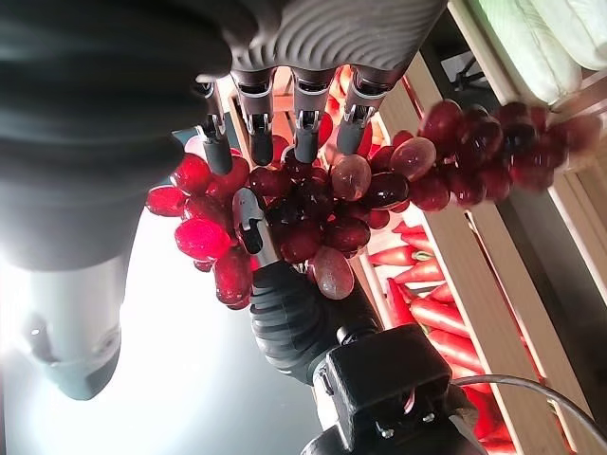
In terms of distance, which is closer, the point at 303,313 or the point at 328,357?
the point at 328,357

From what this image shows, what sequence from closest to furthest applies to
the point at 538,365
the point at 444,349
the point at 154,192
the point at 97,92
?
the point at 97,92 < the point at 154,192 < the point at 538,365 < the point at 444,349

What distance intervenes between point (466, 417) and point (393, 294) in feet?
1.326

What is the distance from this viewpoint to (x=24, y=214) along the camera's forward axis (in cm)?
5.3

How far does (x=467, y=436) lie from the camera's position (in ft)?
0.458

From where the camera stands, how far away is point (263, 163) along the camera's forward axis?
168 mm

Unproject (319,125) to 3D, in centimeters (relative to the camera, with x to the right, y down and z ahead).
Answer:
(1.5, -6.0, 15.5)

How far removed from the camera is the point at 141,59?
0.046m

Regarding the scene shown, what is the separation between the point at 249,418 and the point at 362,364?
0.985 metres

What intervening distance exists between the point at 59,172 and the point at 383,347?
14.6 cm

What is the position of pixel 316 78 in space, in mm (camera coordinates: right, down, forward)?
(10, -63, 117)

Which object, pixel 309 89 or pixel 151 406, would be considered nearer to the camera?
pixel 309 89

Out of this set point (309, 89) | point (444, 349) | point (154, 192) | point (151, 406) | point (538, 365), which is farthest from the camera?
point (151, 406)

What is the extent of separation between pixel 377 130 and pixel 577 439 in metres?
0.460

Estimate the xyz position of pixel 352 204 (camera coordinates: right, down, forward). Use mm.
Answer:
(41, -24, 194)

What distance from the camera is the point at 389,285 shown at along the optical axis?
54.3 centimetres

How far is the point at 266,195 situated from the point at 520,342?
0.345 meters

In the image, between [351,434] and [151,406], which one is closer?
[351,434]

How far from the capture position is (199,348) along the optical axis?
998 mm

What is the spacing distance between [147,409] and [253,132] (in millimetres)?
1063

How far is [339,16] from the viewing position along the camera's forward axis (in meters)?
0.069

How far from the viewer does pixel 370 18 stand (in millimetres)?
72

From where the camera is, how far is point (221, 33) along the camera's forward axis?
54mm
